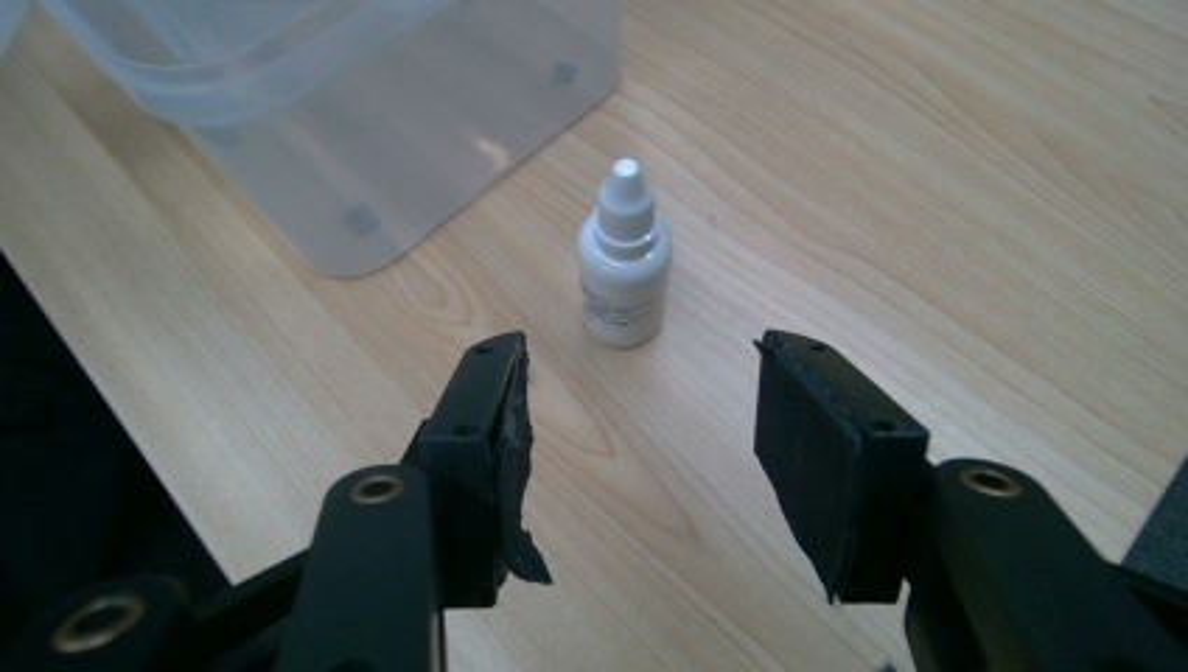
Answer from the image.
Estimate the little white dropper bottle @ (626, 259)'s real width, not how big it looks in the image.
0.029 m.
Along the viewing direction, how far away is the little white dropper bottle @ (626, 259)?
0.184 m.
